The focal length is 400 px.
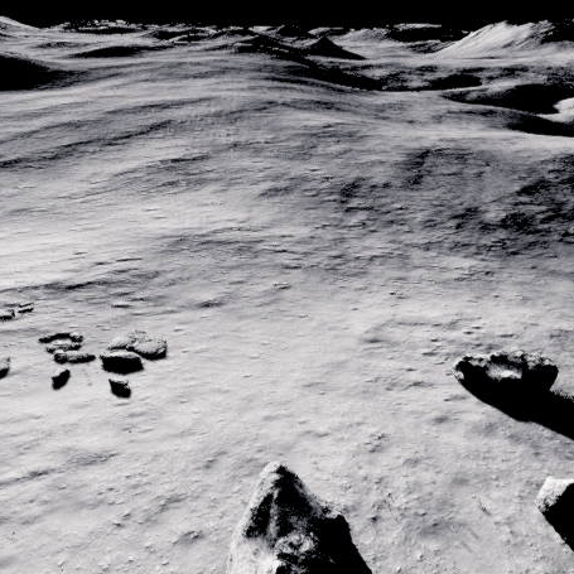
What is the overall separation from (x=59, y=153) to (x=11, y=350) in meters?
52.5

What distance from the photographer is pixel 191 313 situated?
19.0 metres

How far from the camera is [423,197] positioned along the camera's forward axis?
131 ft

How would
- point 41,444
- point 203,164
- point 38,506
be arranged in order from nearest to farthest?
point 38,506, point 41,444, point 203,164

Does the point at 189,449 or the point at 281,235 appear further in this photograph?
the point at 281,235

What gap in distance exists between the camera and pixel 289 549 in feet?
19.0

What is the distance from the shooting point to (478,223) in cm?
3517

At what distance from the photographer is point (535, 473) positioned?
427 inches

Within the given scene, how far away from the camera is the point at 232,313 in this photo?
19213mm

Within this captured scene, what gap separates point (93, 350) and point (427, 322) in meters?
15.0

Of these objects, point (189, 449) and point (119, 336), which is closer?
point (189, 449)

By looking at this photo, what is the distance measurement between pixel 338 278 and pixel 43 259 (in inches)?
698

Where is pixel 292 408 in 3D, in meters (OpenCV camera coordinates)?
(0.18, 3.75, 12.62)

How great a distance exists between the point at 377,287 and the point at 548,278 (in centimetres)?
1399

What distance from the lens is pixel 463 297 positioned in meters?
23.6

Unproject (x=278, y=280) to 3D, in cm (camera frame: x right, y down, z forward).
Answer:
(-47, -38, 2287)

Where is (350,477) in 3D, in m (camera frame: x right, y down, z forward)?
(1.59, 4.74, 10.10)

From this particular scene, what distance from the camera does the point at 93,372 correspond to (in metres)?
13.9

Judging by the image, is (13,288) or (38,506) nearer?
(38,506)

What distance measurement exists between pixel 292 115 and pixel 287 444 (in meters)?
72.2

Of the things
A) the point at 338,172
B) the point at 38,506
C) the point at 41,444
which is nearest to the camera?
the point at 38,506

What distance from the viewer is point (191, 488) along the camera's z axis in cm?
939

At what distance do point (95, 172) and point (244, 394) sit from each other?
46.4 m
